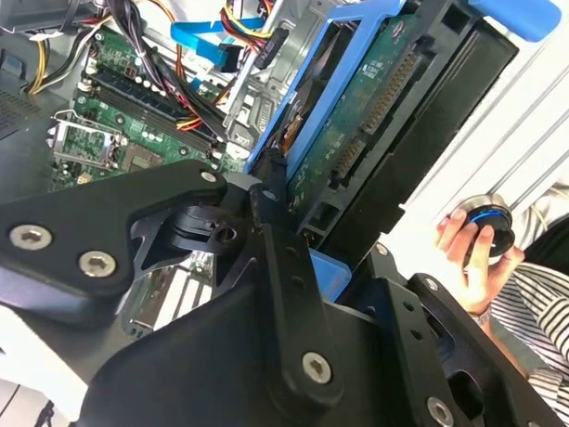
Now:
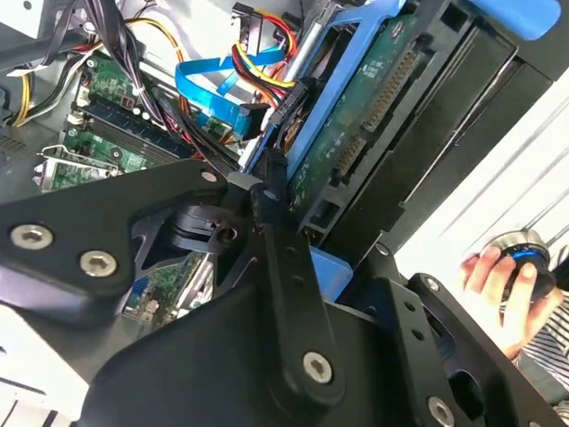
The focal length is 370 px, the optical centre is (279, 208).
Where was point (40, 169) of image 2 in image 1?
[53, 132]
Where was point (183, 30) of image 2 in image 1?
[179, 6]
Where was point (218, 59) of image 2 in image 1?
[209, 23]
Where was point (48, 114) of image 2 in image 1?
[60, 83]
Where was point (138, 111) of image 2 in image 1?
[140, 80]
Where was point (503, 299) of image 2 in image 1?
[466, 258]
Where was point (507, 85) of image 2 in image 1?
hidden
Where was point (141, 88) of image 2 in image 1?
[143, 53]
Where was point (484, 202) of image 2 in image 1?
[451, 168]
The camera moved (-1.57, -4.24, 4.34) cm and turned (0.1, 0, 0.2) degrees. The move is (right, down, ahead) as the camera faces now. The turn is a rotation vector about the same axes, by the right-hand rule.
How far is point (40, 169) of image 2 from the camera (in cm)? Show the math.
Match in image 1: (53, 132)
Lens distortion: small
Corrected for the turn = (53, 132) rotated by (-0.1, 0, -0.2) degrees = (53, 133)
Shift in y = 133 - 169 = -36 px
Pixels from centre = 133 - 208 = -75 px
Depth = (focal length * move down - pixels from centre * move ahead) / shift = (370 * (-4.24) - (-75) * 4.34) / (-36) = (-1568.8 - (-325.5)) / (-36) = -1243.3 / (-36) = 34.5 cm
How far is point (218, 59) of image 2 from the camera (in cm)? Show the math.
Match in image 1: (209, 23)
Lens distortion: small
Corrected for the turn = (209, 23) rotated by (-0.1, 0, -0.2) degrees = (208, 24)
Shift in y = 24 - 59 = -35 px
Pixels from centre = 24 - 208 = -184 px
Depth = (focal length * move down - pixels from centre * move ahead) / shift = (370 * (-4.24) - (-184) * 4.34) / (-35) = (-1568.8 - (-798.56)) / (-35) = -770.24 / (-35) = 22.0 cm
